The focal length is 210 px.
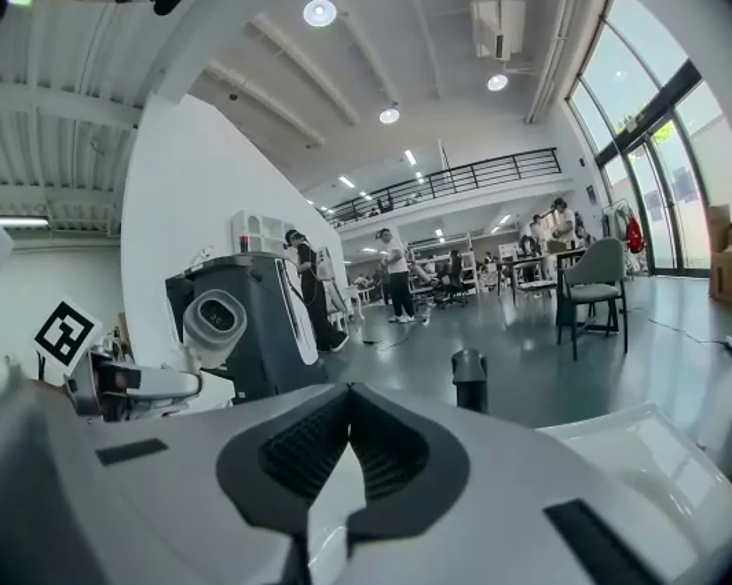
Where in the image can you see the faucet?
(143,383)

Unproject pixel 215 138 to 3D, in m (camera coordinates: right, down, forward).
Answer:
(-1.998, -2.054, 1.955)

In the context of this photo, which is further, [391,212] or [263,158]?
[391,212]

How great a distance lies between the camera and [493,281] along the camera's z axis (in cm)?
540.7

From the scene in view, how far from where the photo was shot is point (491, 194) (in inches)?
182.54

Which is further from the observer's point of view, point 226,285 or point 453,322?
point 453,322

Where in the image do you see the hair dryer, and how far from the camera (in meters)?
(212, 325), 0.193 meters

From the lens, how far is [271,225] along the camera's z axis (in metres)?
2.55

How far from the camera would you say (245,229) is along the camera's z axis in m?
2.15

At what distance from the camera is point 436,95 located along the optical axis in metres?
4.41

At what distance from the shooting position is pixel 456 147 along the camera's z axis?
5126 mm

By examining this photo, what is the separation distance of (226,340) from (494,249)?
24.357ft

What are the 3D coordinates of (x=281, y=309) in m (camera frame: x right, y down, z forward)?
(-0.510, 0.103, 1.193)

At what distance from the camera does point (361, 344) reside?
98.09 inches

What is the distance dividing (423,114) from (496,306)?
582.6 cm

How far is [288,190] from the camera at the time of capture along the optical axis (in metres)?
3.26

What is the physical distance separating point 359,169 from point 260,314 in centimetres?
738.2

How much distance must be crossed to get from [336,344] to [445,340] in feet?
4.12

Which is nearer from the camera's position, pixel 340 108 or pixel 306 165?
pixel 340 108
